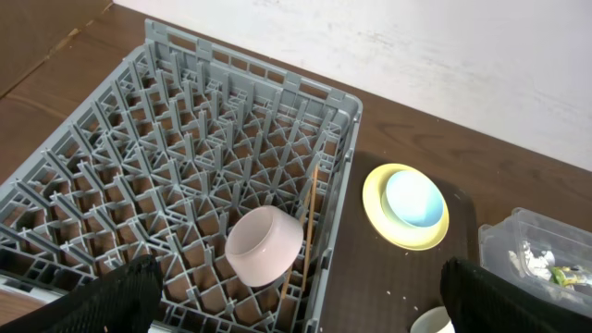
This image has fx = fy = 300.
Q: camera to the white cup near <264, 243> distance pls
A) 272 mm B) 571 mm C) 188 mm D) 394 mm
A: D) 394 mm
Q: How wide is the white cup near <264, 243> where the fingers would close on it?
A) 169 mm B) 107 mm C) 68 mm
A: B) 107 mm
